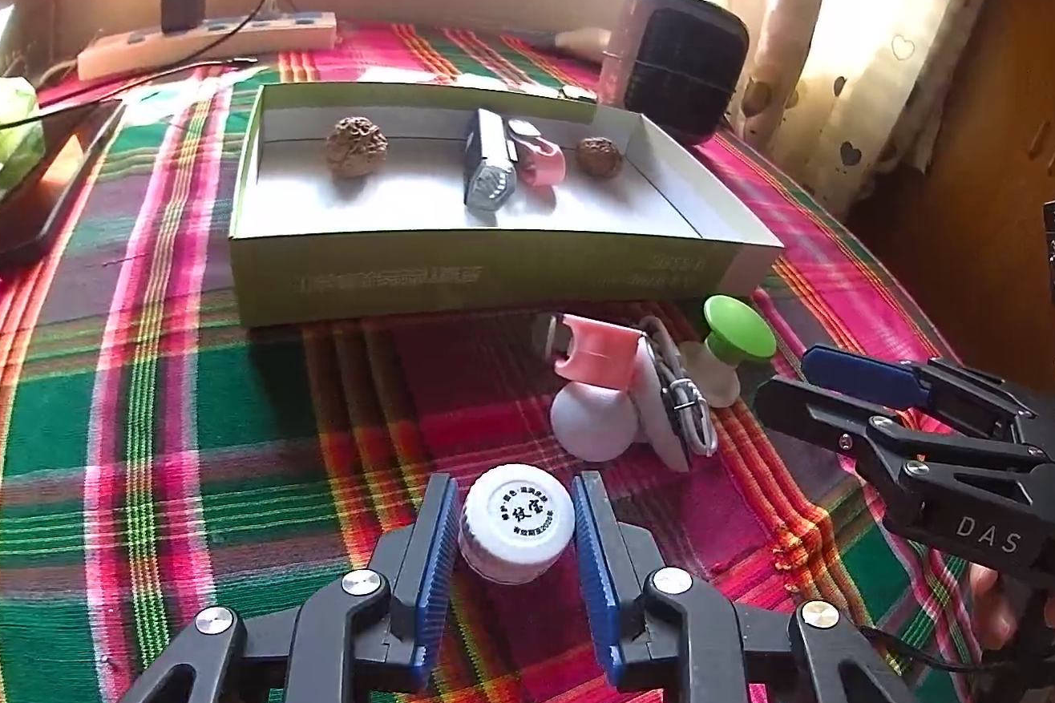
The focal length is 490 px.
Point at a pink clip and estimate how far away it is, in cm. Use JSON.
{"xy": [599, 350], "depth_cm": 13.3}
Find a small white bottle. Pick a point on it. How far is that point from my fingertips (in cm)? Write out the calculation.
Where the fingertips would meet: at (512, 490), depth ≈ 13.1 cm
Small white bottle: at (516, 523), depth ≈ 11.1 cm
Ahead = object depth − fingertip depth = 11.1 − 13.1 = -2.0 cm
Right of the fingertips ≈ 0.1 cm
Down from the fingertips ≈ 0.3 cm
Straight-line distance = √(ahead² + right² + down²) = √((-2.0)² + 0.1² + 0.3²) = 2.0 cm
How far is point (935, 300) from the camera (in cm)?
74.9
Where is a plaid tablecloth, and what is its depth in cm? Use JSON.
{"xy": [154, 458], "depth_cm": 11.1}
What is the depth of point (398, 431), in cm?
14.1
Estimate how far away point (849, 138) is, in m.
0.72
